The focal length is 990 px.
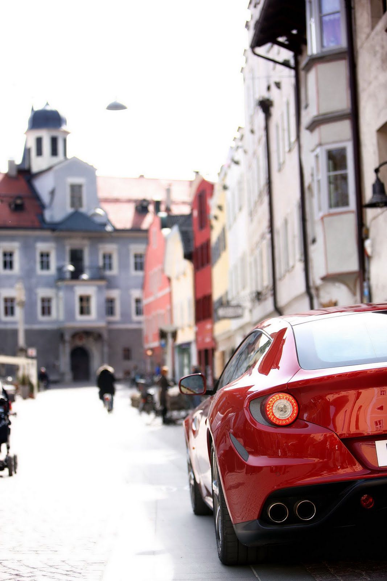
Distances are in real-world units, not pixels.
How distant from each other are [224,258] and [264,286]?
1478 centimetres

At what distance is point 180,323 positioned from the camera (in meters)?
64.8

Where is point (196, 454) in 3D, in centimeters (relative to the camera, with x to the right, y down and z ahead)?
(3, 134, 811)

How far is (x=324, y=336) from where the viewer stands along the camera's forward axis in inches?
236

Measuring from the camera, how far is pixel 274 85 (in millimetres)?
28672

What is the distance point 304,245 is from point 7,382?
38.1 metres

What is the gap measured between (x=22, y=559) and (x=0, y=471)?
25.3 feet

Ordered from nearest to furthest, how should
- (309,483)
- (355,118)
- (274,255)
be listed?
(309,483) → (355,118) → (274,255)

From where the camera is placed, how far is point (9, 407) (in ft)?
45.4

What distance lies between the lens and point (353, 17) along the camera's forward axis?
18797mm

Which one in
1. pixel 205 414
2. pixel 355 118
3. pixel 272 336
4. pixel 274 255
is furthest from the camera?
pixel 274 255

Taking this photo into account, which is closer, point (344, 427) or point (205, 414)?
point (344, 427)

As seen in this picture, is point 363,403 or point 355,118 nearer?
point 363,403

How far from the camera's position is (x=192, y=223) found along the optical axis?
6272 cm

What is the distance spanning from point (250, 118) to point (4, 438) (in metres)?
25.5

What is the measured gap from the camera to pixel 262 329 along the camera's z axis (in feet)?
22.2

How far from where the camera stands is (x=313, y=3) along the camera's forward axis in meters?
19.5

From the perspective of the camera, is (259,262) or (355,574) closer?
(355,574)

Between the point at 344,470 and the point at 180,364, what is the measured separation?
60356 millimetres

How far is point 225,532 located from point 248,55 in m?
32.8

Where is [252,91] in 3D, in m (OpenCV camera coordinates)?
(2.17, -7.25, 36.09)

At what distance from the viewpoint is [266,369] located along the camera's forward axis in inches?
230

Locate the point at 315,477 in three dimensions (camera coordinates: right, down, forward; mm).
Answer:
(654, 1002, 5305)
